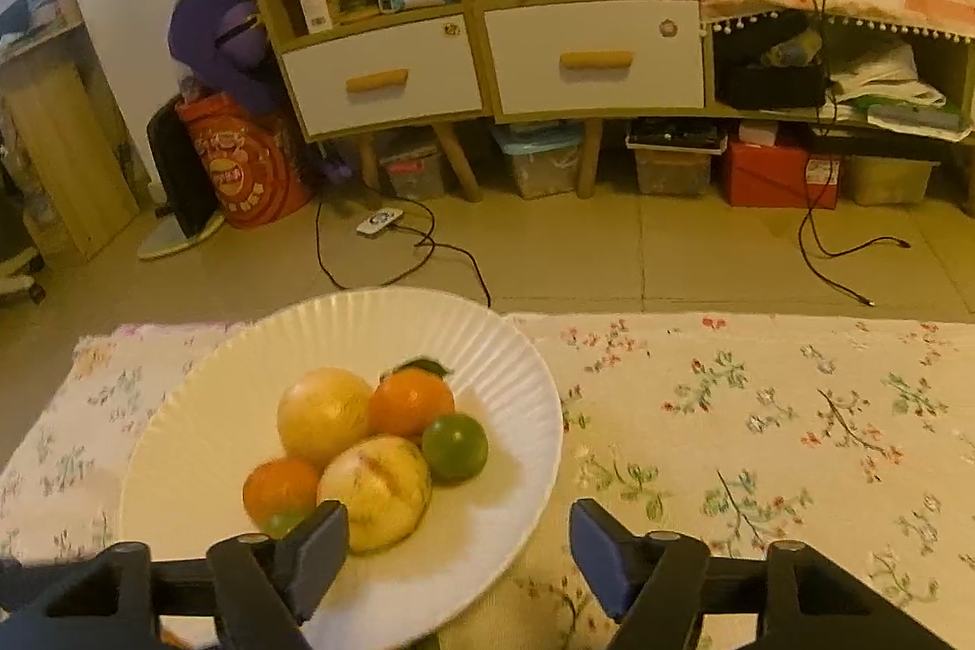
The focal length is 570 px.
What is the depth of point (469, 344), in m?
0.28
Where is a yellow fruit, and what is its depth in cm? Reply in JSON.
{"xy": [325, 409], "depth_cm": 25.4}
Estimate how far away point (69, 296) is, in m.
1.32
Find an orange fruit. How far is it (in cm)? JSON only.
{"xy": [414, 396], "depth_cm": 24.3}
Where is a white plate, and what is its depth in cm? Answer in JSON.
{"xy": [193, 458], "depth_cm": 26.7}
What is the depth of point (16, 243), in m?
1.47
